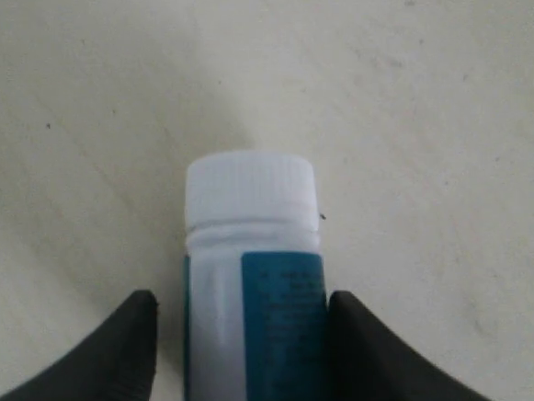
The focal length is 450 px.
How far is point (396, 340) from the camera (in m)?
0.09
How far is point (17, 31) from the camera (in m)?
0.15
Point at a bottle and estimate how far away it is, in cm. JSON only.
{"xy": [255, 377], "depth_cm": 9.3}
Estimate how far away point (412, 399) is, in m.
0.07
